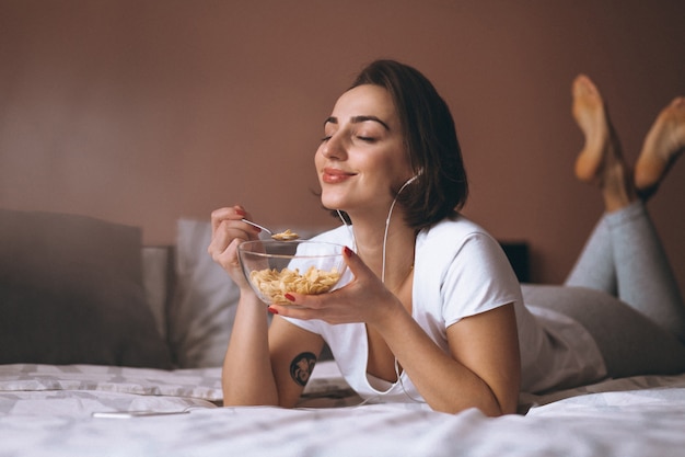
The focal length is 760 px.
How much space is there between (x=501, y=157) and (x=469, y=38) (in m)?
0.44

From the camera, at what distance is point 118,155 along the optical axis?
203 centimetres

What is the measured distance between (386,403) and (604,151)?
1361 mm

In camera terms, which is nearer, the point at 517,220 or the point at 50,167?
the point at 50,167

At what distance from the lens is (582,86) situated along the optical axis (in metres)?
2.48

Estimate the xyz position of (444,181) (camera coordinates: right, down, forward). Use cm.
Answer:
(16, -8, 121)

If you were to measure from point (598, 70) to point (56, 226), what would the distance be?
2.15 m

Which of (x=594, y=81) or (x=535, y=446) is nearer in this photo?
(x=535, y=446)

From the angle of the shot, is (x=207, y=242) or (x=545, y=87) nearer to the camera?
(x=207, y=242)

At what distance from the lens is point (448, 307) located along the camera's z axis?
1114 mm

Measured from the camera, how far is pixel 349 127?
1.16m

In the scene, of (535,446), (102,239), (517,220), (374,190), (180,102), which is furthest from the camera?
(517,220)

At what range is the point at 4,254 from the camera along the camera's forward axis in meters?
1.48

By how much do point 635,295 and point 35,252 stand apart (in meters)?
1.50

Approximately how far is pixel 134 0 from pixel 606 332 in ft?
5.00

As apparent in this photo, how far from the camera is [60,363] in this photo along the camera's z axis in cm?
148

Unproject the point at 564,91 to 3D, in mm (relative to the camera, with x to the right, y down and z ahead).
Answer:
(843, -520, 2885)

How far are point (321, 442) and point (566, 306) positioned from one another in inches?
47.7

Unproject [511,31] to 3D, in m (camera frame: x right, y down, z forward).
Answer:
(0.63, -0.73, 2.82)

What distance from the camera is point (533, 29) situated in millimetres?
2852

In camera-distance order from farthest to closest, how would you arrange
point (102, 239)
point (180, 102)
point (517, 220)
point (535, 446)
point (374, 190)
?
point (517, 220) > point (180, 102) > point (102, 239) > point (374, 190) > point (535, 446)

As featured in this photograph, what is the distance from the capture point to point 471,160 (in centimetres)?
281

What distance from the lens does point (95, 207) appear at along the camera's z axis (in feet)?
6.25
